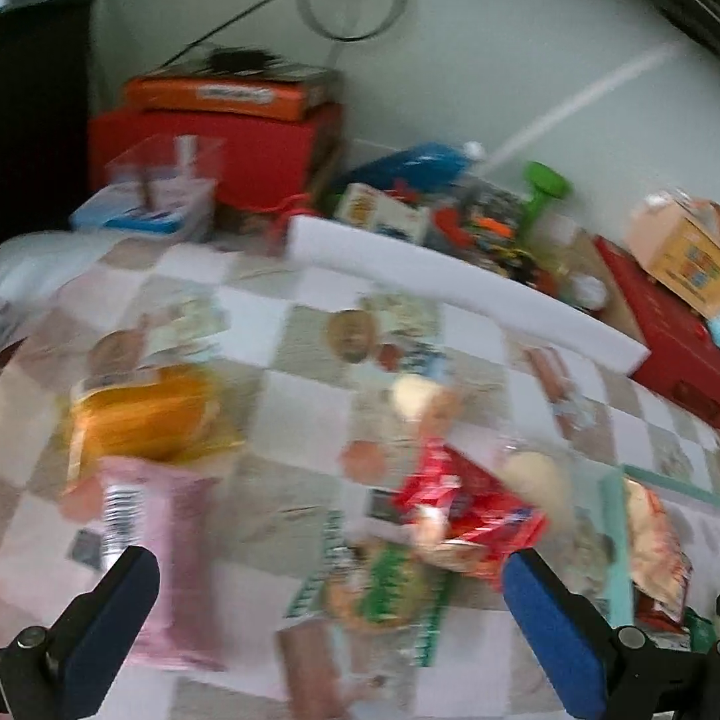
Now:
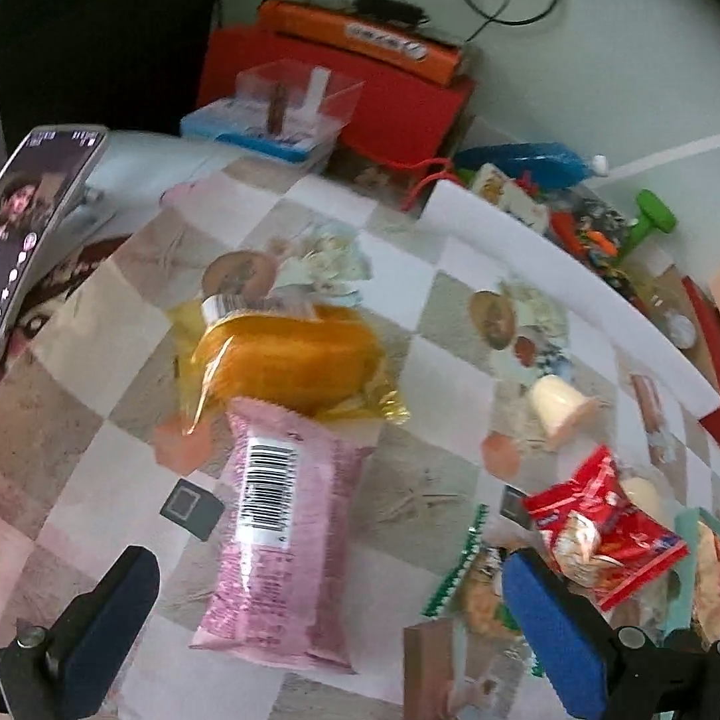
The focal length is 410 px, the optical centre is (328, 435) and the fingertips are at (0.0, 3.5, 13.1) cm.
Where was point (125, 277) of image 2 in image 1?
[26, 374]
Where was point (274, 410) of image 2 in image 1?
[131, 462]
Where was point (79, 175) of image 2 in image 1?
out of view
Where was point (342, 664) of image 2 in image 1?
[206, 662]
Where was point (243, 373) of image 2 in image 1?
[102, 438]
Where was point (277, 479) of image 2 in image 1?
[126, 515]
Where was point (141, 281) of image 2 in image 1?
[39, 374]
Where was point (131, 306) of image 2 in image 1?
[33, 397]
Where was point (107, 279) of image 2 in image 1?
[12, 379]
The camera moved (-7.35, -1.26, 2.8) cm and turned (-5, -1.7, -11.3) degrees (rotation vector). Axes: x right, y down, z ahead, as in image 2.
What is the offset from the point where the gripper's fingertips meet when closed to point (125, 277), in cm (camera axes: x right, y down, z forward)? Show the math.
Match in image 1: (26, 374)
Lens distortion: too large to triangulate
Depth ≈ 18.5 cm
Right of the camera ≈ -10.7 cm
Down from the camera ≈ -8.3 cm
From the fingertips = (right, down, depth) - fingertips = (-10.7, -8.3, 18.5) - (0.0, 3.5, 13.1) = (-10.7, -11.8, 5.4) cm
Is that point where the fingertips would close? no
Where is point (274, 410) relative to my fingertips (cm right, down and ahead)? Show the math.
Match in image 1: (131, 462)
Lens distortion: too large to triangulate
Depth ≈ 16.8 cm
Right of the camera = (x - centre x) * depth / focal length = (274 - 328) * 16.8 / 410 = -2.2 cm
Down from the camera = (y - centre y) * depth / focal length = (410 - 435) * 16.8 / 410 = -1.0 cm
From the fingertips = (right, down, depth) - fingertips = (-2.2, -1.0, 16.8) - (0.0, 3.5, 13.1) = (-2.2, -4.5, 3.7) cm
Is that point where the fingertips would close? no
